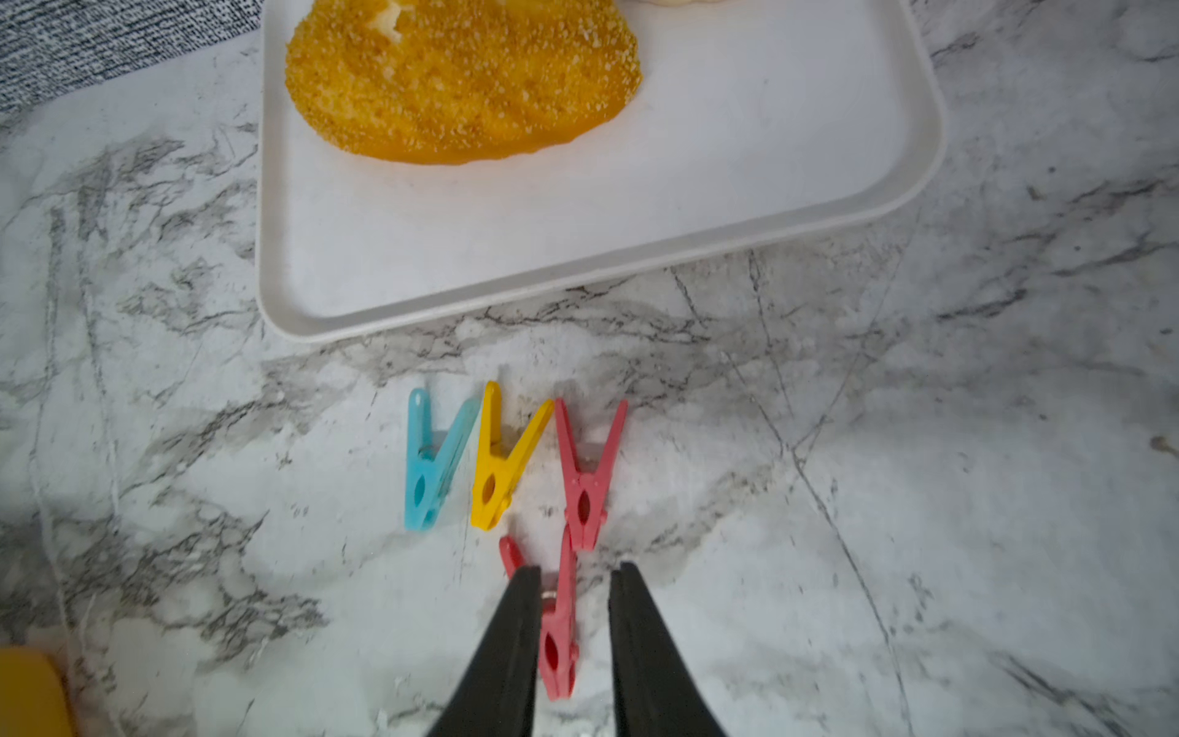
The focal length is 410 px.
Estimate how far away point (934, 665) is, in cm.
13.8
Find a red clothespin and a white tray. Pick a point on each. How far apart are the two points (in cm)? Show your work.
Red clothespin: at (587, 487), depth ≈ 15.9 cm
White tray: at (780, 131), depth ≈ 17.7 cm
Difference in the image plane ≈ 16.0 cm
Depth difference = 17.7 - 15.9 = 1.8 cm
Total distance = √(difference in the image plane² + depth difference²) = √(16.0² + 1.8²) = 16.1 cm
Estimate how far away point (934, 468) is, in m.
0.147
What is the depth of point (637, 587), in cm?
8.5
